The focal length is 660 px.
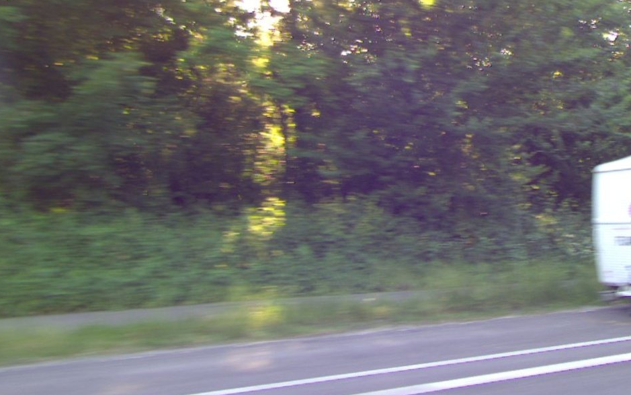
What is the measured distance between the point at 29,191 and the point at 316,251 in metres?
5.89

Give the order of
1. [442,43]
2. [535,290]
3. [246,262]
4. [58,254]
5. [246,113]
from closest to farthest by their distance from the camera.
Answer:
[535,290] < [58,254] < [246,262] < [442,43] < [246,113]

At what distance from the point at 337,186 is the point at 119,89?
5.63 metres

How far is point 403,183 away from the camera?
15.0 meters

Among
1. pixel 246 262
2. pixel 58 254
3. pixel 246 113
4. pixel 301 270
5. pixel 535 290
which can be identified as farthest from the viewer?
pixel 246 113

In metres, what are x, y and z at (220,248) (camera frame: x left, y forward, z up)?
(1.69, 12.54, -0.90)

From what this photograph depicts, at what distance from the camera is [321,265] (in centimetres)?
1235

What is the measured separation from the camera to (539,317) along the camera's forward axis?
872 cm

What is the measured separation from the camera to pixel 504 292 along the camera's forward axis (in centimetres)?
1020

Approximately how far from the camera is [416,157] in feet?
47.4

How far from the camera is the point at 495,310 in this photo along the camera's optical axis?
937cm

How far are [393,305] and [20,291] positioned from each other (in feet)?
18.4

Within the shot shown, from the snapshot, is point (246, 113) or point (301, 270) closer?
point (301, 270)

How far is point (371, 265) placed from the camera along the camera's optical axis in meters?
13.3

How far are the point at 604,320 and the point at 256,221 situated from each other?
7.66 metres

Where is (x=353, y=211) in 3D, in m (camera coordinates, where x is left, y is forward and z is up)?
(-0.86, 14.44, -0.29)

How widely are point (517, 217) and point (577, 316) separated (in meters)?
7.99

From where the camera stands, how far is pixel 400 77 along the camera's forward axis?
13486 mm

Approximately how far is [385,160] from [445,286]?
4902mm

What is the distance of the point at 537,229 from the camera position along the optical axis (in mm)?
15846

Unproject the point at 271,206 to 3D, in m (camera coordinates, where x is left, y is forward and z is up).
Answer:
(0.88, 14.02, -0.17)

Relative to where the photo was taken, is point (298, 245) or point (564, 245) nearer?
point (298, 245)

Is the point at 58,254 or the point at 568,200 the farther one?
the point at 568,200
